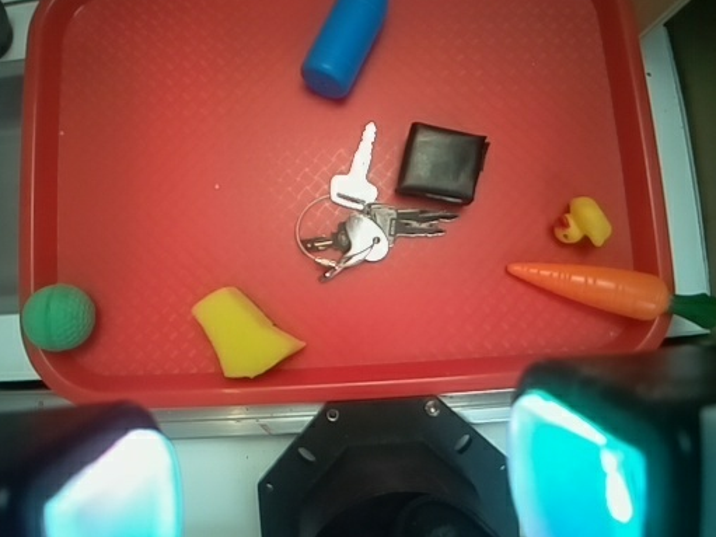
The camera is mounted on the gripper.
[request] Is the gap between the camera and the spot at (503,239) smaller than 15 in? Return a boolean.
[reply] true
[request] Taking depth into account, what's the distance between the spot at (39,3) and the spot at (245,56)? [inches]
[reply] I get 5.8 in.
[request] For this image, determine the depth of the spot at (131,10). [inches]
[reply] Depth: 11.8 in.
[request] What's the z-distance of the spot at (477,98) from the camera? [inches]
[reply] Approximately 11.9 in.
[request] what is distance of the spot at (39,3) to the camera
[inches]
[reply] It's 11.3 in away.
